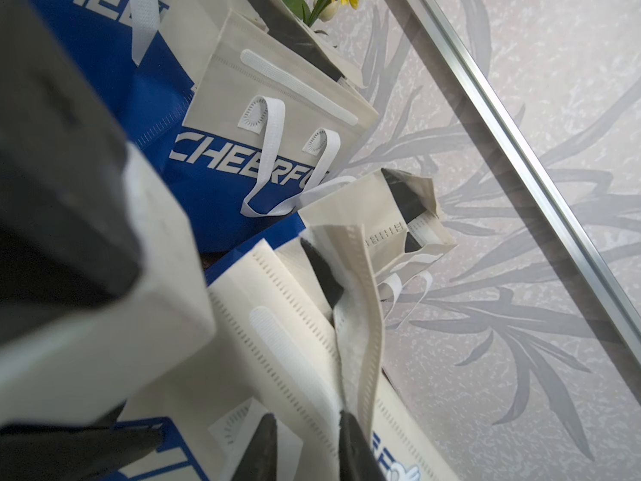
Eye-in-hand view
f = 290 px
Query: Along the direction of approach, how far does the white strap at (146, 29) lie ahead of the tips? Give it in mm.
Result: 255 mm
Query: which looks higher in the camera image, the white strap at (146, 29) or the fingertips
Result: The white strap at (146, 29)
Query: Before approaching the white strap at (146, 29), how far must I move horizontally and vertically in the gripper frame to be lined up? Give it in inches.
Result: Left 5.8 in and up 5.7 in
